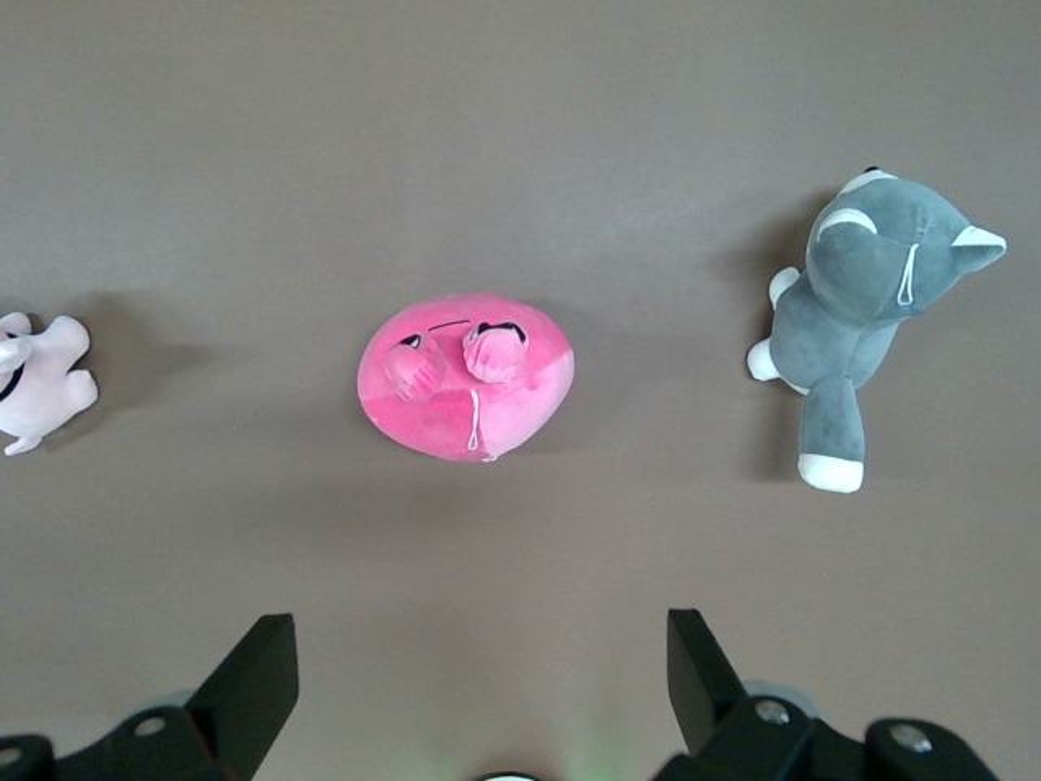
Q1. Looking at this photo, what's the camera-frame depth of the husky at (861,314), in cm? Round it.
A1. Depth: 51 centimetres.

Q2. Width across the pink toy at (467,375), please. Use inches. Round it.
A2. 7 inches

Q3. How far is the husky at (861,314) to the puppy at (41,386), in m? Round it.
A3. Roughly 0.73 metres.

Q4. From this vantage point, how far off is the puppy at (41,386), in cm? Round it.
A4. Around 59 centimetres.

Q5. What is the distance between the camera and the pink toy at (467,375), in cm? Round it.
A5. The depth is 48 centimetres.

